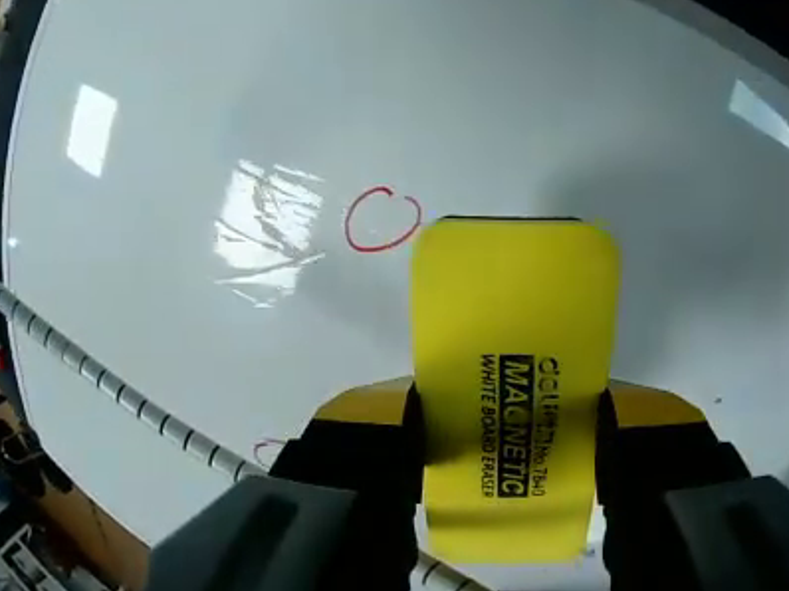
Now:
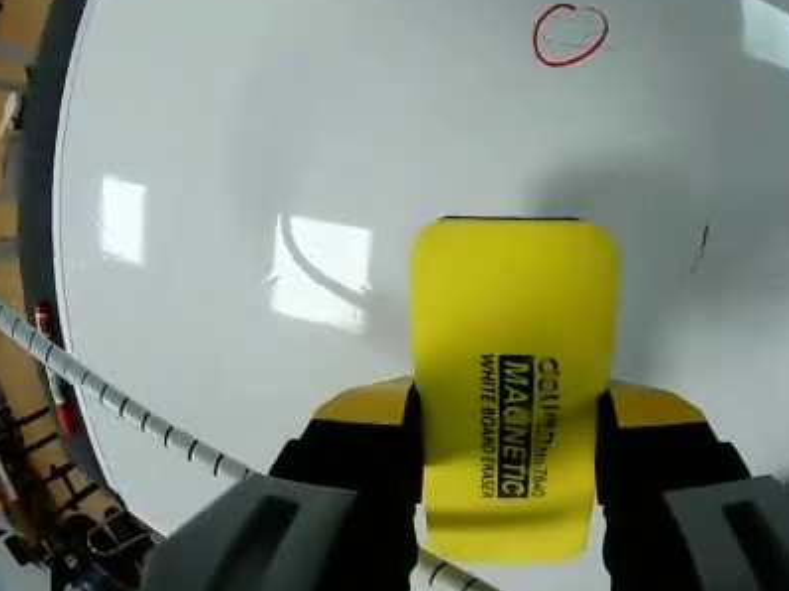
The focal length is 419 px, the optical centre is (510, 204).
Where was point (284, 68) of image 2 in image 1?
[159, 179]
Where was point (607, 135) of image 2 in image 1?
[391, 325]
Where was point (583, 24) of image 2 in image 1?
[392, 216]
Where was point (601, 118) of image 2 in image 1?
[389, 308]
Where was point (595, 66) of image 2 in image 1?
[393, 260]
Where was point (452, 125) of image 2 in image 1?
[269, 280]
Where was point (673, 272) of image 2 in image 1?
hidden
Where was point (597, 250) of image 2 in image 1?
moved
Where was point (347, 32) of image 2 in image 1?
[203, 166]
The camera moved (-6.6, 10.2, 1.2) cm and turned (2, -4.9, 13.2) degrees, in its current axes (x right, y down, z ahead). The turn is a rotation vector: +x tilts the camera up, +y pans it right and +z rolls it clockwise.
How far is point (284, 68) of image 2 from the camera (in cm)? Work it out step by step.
Same point in image 1: (159, 179)
Lens distortion: too large to triangulate
Depth ≈ 17.5 cm
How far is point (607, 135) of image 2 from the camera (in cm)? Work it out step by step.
Same point in image 1: (391, 325)
Lens distortion: small
Corrected for the turn = (391, 325) rotated by (-2, 4.9, -13.2) degrees = (459, 359)
Shift in y = 359 - 135 = 224 px
Pixels from centre = 359 - 204 = 155 px
Depth = (focal length * move down - pixels from centre * move ahead) / shift = (419 * 10.2 - 155 * 1.2) / 224 = (4273.8 - 186) / 224 = 4087.8 / 224 = 18.2 cm
